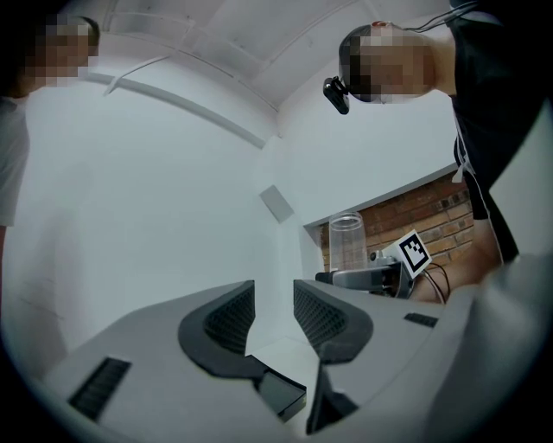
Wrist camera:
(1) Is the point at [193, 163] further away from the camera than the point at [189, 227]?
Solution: Yes
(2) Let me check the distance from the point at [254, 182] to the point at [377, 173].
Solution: 72.0cm
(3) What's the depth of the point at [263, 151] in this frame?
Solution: 98.6cm
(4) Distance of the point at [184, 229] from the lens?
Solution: 48.5cm
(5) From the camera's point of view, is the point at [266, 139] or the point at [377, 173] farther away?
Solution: The point at [266, 139]
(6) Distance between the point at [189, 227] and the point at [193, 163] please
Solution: 34.7cm
